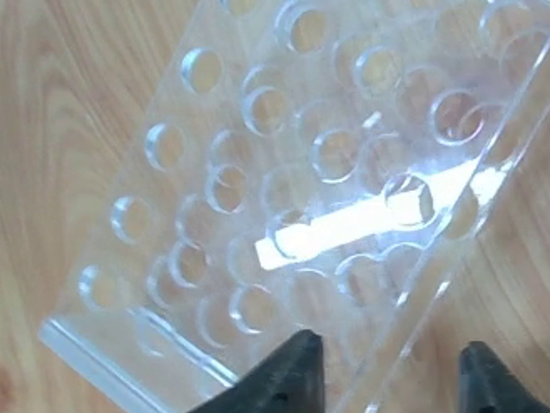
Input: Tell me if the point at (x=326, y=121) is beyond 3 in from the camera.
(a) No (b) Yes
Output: b
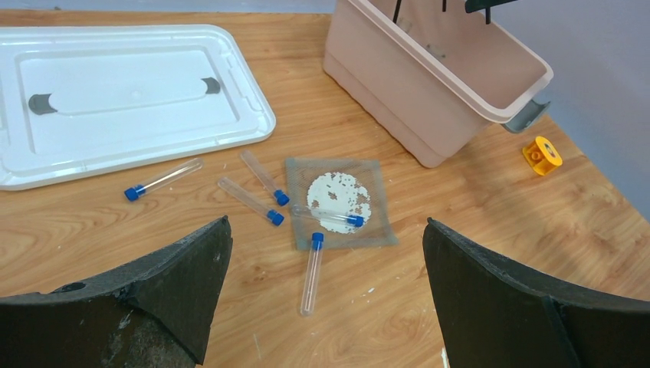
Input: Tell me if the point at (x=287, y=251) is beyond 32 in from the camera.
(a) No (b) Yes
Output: a
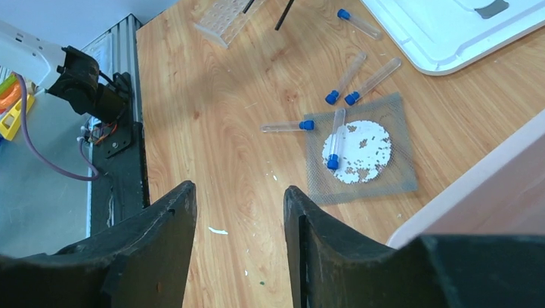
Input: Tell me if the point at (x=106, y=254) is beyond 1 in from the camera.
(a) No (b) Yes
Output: b
